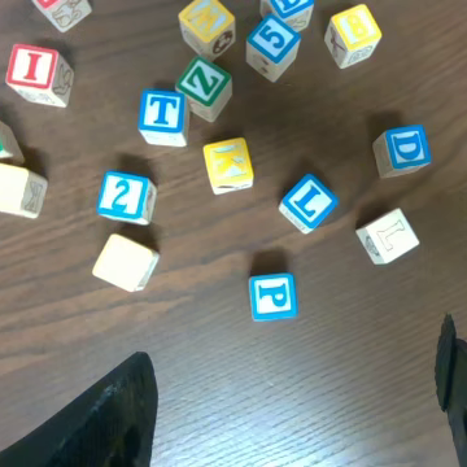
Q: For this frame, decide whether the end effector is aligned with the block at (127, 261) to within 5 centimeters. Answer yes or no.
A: no
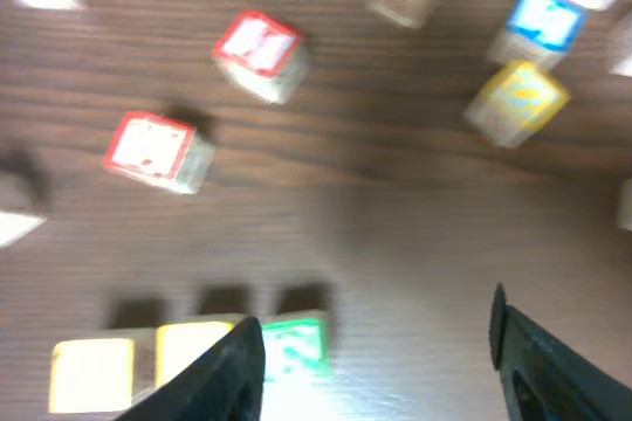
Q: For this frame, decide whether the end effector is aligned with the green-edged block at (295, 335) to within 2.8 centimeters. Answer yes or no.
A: no
